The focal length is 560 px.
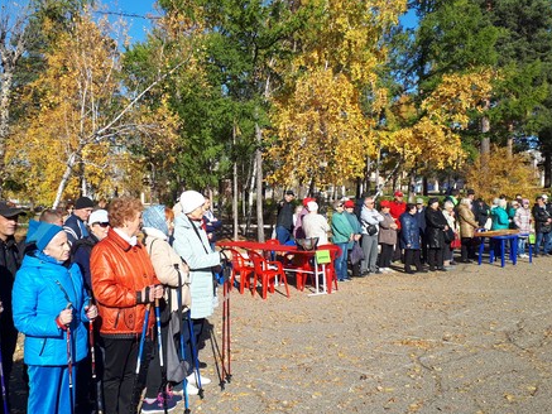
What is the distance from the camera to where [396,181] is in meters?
27.5

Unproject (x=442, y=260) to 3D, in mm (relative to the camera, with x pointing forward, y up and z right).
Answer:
(14742, -1391, 4287)

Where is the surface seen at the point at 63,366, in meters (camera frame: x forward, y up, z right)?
(4.08, -1.20, -1.59)

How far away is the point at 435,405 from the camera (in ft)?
17.8

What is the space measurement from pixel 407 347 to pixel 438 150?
16.4 metres

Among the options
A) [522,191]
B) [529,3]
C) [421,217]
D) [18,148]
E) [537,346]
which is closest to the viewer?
[537,346]

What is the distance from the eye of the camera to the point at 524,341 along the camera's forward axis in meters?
7.74

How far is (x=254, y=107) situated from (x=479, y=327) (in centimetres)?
1127

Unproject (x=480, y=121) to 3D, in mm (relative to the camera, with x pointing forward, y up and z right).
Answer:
(32783, 4845, 11606)

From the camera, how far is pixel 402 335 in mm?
8114

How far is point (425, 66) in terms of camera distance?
26896 mm

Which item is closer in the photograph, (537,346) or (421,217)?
(537,346)

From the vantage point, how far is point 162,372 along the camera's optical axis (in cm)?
507

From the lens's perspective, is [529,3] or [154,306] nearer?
[154,306]

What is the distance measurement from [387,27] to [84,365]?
801 inches

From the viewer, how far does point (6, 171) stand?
688 inches

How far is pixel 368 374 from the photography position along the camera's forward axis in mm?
6346

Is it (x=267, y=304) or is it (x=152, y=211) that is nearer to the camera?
(x=152, y=211)

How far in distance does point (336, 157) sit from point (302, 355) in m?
13.4

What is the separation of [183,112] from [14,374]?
1209cm

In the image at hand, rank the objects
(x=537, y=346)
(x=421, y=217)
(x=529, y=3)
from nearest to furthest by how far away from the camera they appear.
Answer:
(x=537, y=346) → (x=421, y=217) → (x=529, y=3)

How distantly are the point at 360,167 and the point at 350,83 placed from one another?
3.05 m

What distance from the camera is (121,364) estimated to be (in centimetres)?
439
